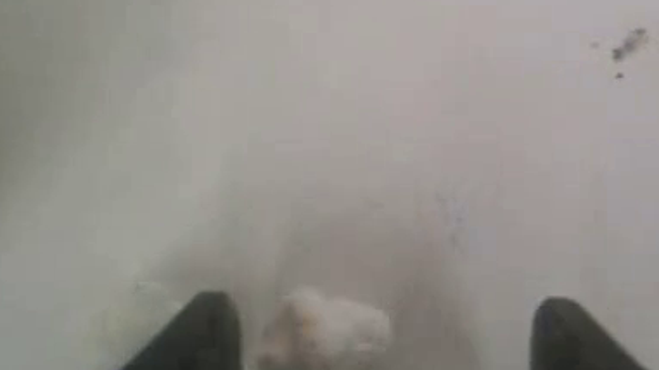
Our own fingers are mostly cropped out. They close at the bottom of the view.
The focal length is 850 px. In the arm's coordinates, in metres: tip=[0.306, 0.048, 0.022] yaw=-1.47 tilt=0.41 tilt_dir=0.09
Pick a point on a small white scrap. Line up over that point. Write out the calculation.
Small white scrap: pixel (322, 343)
Spot straight below the gripper: (377, 334)
Error right in the image ≈ -0.009 m
Error up in the image ≈ -0.001 m
Image right, in the arm's axes = (cos(yaw), sin(yaw)) = (cos(-1.47), sin(-1.47)) = (0.101, -0.995)
Image up, in the arm's axes = (-sin(yaw), cos(yaw)) = (0.995, 0.101)
Move = error right × image right + error up × image up = -0.009 × (0.101, -0.995) + (-0.001) × (0.995, 0.101) = (-0.002, 0.009) m
Target = tip + move = (0.306, 0.048) + (-0.002, 0.009) = (0.304, 0.057) m
Length of the move = √((-0.002)² + 0.009²) = 0.009 m
Lined up before the move (within 0.02 m)? 0.009 < 0.02, so yes
